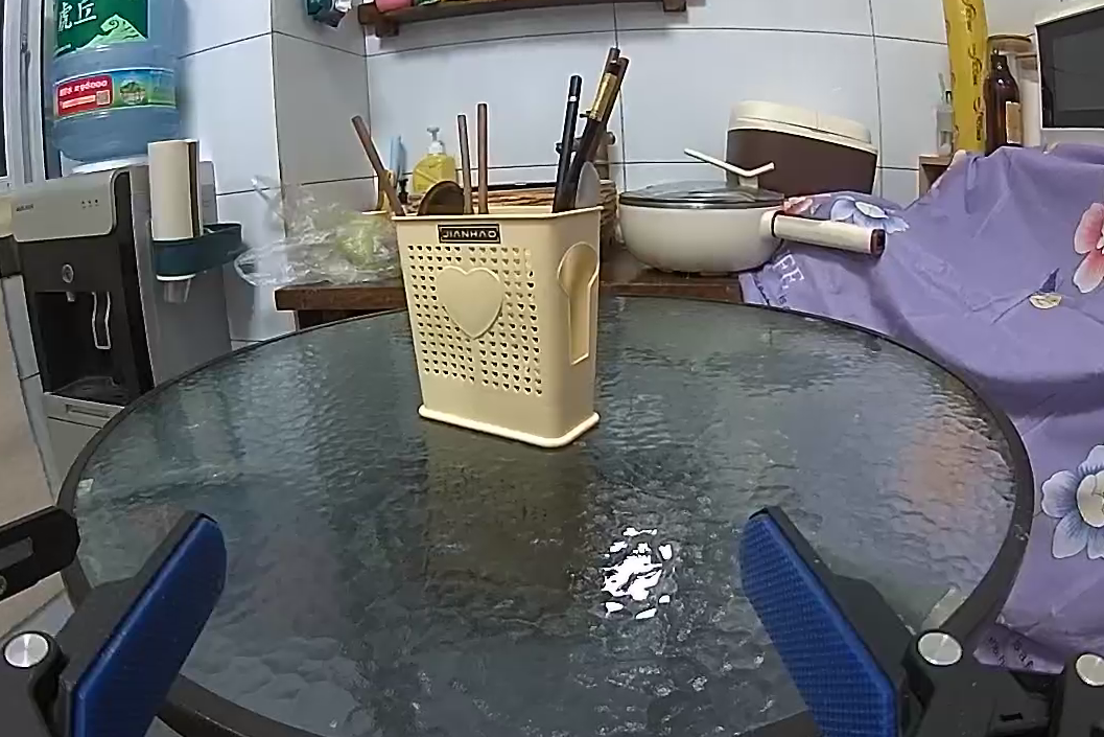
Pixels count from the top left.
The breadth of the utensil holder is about 137 millimetres.
